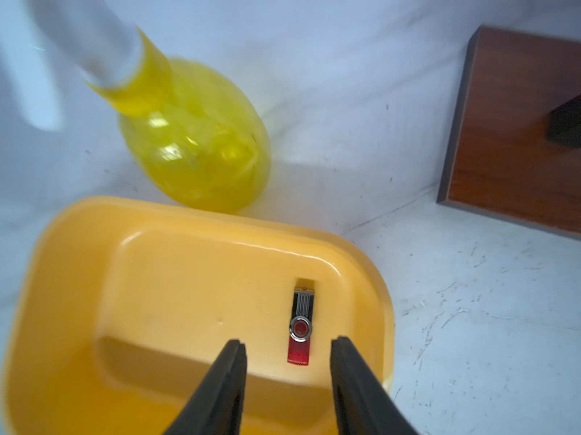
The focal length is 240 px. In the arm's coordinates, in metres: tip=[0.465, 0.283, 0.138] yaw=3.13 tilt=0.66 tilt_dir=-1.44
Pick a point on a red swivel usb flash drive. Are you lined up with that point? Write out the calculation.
Red swivel usb flash drive: at (301, 326)
Going straight down, the gripper lands at: (301, 306)
Offset right in the image ≈ 0.000 m
Offset up in the image ≈ -0.014 m
Image right, in the arm's axes = (cos(yaw), sin(yaw)) = (cos(3.13), sin(3.13)) = (-1.000, 0.012)
Image up, in the arm's axes = (-sin(yaw), cos(yaw)) = (-0.012, -1.000)
Move = offset right × image right + offset up × image up = 0.000 × (-1.000, 0.012) + (-0.014) × (-0.012, -1.000) = (0.000, 0.014) m
New position = tip + move = (0.465, 0.283) + (0.000, 0.014) = (0.465, 0.297) m
Length of the move = √(0.000² + 0.014²) = 0.014 m
Lined up (within 0.02 m)? 0.014 < 0.02, so yes
